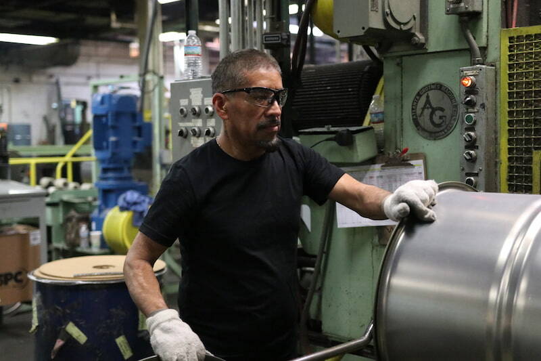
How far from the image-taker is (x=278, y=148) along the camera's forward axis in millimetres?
2000

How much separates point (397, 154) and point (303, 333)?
1012 millimetres

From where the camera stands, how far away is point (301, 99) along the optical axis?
3418 millimetres

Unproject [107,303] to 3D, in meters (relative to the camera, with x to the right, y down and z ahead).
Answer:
(-0.71, 0.54, 2.78)

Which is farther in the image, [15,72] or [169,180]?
[15,72]

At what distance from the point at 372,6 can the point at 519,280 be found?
60.9 inches

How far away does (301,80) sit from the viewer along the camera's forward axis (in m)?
3.46

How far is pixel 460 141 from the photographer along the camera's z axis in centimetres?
264

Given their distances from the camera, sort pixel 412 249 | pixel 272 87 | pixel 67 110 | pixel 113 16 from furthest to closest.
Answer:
pixel 67 110
pixel 113 16
pixel 272 87
pixel 412 249

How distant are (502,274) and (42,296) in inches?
83.7

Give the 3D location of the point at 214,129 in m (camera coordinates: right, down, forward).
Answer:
(-0.29, -0.26, 3.23)

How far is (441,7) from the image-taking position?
273 cm

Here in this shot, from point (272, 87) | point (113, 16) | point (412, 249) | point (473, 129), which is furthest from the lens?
point (113, 16)

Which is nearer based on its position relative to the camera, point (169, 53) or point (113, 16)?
point (113, 16)

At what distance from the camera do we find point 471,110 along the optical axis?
8.50 feet

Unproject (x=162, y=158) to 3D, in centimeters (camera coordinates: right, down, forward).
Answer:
(-93, -19, 548)

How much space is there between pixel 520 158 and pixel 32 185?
5.85 m

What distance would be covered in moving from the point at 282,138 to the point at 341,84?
126cm

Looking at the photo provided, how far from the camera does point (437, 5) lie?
8.98 feet

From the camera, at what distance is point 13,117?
12.8m

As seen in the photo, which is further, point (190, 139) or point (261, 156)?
point (190, 139)

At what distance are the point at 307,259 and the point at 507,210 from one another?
6.12ft

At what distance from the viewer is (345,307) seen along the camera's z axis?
10.3 ft
